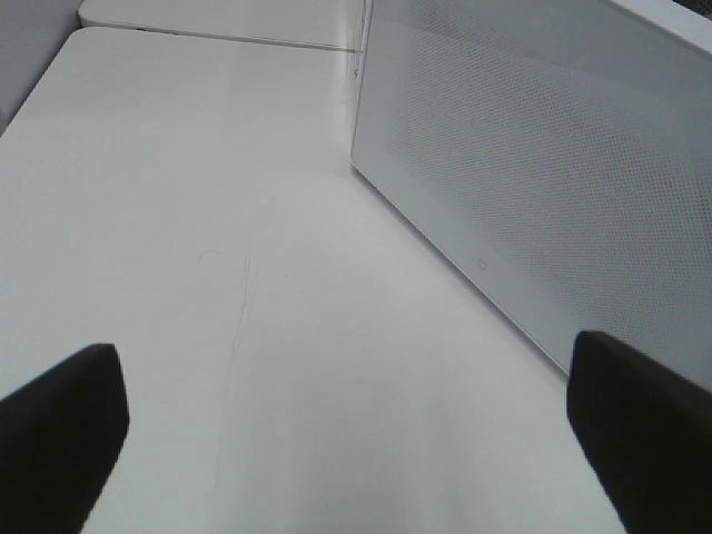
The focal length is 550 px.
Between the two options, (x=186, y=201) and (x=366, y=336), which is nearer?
(x=366, y=336)

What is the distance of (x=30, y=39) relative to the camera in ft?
1.92

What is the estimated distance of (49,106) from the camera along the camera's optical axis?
57.0cm

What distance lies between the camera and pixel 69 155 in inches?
20.70

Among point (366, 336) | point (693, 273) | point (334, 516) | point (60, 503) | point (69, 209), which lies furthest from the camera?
point (69, 209)

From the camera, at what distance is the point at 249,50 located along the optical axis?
685 millimetres

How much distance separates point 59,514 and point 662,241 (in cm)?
31.5

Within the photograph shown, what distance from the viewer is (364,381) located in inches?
15.78

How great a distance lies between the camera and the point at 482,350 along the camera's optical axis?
0.43m

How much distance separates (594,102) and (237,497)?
0.31 meters

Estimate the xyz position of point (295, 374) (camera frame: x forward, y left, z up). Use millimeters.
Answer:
(398, 42, -95)

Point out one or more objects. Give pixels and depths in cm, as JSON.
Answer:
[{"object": "microwave door", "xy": [534, 167], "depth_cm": 36.4}]

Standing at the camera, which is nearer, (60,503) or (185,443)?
(60,503)

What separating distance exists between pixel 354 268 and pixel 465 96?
6.67 inches

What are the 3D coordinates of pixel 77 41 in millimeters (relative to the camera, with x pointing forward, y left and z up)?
(656, 327, 238)

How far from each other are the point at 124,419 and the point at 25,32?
59.3cm

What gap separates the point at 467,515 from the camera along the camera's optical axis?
347 millimetres

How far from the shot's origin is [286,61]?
0.68 meters
